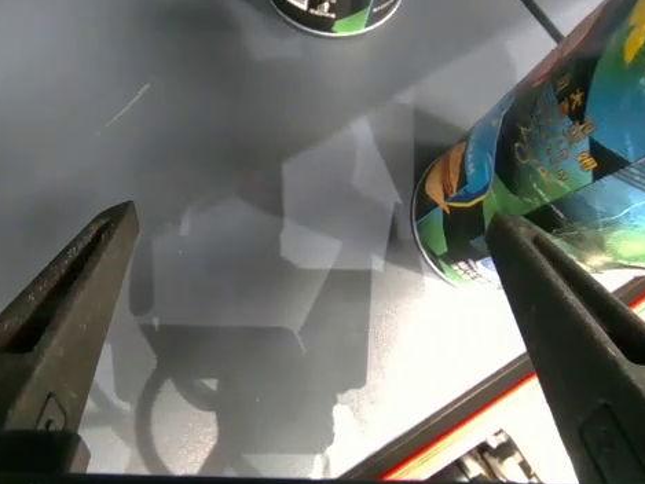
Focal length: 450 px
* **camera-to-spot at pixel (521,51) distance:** 0.219 metres
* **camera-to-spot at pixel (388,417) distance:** 0.177 metres
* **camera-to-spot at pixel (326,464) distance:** 0.170 metres
